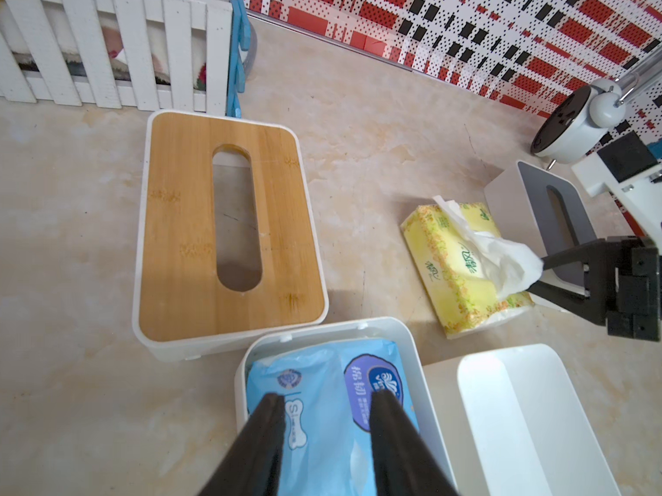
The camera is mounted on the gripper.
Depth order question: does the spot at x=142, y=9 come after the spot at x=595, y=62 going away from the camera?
No

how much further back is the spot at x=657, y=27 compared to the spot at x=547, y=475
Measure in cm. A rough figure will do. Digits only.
27

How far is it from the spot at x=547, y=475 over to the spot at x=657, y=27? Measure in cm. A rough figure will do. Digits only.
76

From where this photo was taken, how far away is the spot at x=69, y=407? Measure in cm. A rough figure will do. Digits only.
18

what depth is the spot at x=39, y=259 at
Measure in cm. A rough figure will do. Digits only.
20

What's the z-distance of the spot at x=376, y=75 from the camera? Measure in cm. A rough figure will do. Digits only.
48

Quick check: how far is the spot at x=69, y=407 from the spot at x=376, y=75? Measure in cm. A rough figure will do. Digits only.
52

